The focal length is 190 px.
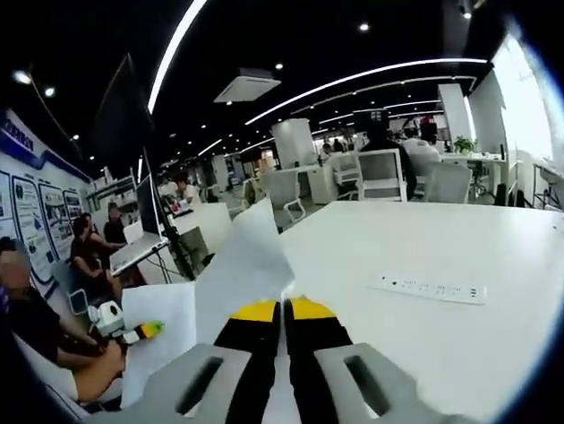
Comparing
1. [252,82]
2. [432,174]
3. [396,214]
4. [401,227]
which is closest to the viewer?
[401,227]

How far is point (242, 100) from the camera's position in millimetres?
3238

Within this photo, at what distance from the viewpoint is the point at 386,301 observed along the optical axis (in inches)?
11.95

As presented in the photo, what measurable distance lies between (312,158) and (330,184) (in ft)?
11.997

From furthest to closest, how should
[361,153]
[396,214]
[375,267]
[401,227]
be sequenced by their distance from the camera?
[361,153] → [396,214] → [401,227] → [375,267]

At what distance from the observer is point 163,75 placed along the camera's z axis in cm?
147.4

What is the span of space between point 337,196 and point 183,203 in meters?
2.901

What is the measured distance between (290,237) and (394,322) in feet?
1.719

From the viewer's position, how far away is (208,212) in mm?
1933

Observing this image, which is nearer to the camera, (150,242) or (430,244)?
(430,244)

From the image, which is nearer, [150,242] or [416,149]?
[150,242]

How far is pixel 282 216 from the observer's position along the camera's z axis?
2.256 meters

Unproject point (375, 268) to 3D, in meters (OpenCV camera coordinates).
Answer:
(0.234, 0.140, 0.416)

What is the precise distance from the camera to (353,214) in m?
0.809

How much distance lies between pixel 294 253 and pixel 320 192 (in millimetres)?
3117

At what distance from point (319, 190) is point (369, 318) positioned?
3.425 meters

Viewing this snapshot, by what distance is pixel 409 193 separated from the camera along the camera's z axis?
1.568 meters

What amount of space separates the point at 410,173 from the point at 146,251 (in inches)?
79.58

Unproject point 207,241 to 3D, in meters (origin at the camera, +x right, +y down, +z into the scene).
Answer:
(-0.809, 0.318, 1.915)

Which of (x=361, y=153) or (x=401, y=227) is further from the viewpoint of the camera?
(x=361, y=153)

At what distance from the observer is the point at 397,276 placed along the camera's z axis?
359 mm

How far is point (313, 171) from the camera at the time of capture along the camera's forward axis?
3.514 m

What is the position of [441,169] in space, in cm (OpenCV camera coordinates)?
(95.1, -25.7, 80.3)
